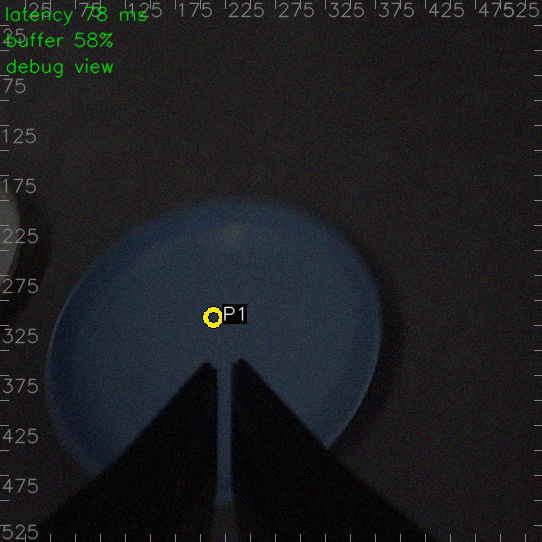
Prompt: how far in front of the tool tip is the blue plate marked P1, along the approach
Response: About 261 millimeters.

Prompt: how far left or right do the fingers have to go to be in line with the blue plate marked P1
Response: Left 5 millimeters.

